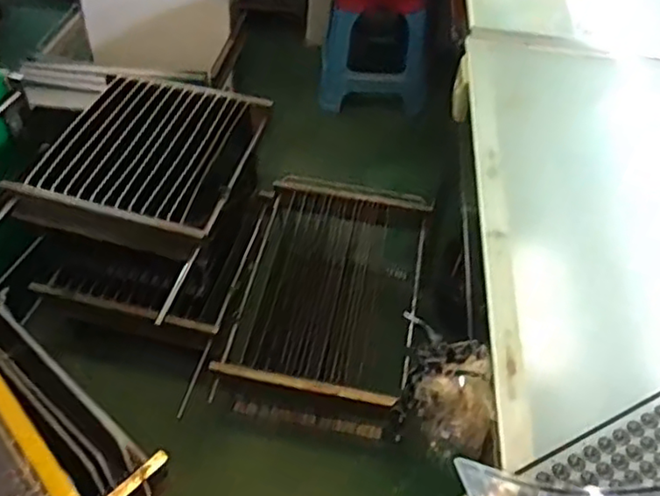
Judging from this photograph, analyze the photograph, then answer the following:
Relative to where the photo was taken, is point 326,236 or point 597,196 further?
point 326,236

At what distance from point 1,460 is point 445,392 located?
0.523 m

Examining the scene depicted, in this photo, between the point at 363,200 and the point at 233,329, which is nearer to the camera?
the point at 233,329

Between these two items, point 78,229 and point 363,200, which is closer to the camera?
point 78,229

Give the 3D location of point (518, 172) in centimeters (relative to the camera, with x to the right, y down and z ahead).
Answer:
(28.6, -11.5, 94.0)

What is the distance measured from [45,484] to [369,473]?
87.8 centimetres

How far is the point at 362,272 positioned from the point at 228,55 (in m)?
0.989

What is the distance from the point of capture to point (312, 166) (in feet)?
8.320

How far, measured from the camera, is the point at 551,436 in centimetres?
64.0

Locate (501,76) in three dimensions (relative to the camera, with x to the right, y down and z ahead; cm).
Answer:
(29.2, -29.2, 105.7)

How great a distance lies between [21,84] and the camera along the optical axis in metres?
1.405

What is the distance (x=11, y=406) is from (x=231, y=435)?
726 millimetres

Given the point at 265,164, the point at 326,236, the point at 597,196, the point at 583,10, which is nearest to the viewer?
the point at 597,196

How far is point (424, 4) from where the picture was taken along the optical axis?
2142 mm

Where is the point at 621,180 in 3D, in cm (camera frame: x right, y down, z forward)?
(43.9, -10.1, 93.3)

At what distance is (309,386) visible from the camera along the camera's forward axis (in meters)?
1.237

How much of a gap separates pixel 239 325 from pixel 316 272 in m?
0.224

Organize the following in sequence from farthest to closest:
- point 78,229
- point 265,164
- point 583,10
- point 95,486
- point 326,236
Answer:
point 265,164 > point 583,10 > point 326,236 > point 78,229 > point 95,486

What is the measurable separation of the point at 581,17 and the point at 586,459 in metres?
1.763

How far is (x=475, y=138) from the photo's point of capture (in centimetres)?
96.7

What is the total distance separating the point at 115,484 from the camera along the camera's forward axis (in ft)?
2.639

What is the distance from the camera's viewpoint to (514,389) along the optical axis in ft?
2.211

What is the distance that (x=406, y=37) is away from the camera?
2194 mm
